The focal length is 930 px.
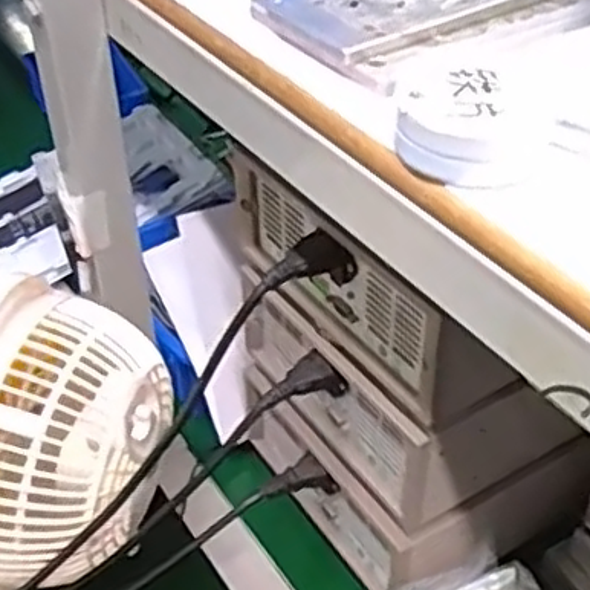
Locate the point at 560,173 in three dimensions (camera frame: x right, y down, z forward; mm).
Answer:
(105, -48, 371)

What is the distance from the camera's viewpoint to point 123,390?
2.099ft

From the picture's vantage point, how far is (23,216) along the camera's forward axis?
3.517 feet

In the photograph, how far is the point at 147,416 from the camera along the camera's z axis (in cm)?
65.0

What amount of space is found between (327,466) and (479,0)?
0.38 metres

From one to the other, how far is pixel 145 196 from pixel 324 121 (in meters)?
0.64

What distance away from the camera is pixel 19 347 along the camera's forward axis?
61.6 centimetres

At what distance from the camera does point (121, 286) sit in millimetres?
737

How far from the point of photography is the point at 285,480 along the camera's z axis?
27.63 inches

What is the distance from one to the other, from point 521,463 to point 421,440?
4.90 inches

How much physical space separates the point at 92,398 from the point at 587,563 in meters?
0.39

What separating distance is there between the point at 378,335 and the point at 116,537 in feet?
0.79

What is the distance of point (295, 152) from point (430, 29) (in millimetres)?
147

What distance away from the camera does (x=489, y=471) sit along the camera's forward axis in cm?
65.1

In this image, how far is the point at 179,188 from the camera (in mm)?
1042

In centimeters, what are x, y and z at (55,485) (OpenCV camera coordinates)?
(-15.6, 12.4, 60.4)

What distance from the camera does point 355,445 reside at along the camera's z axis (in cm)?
66.1

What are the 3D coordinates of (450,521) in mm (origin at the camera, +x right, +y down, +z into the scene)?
(107, 158, 649)
